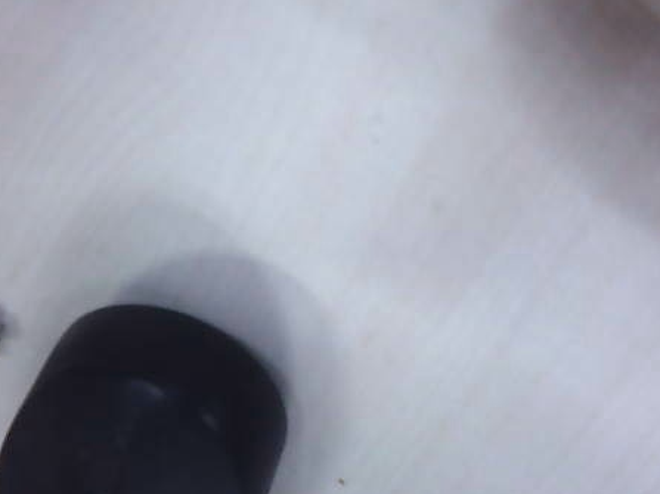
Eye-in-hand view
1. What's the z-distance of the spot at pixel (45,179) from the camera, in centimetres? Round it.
17 centimetres
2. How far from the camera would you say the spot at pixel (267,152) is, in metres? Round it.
0.16 metres
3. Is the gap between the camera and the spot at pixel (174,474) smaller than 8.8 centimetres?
no
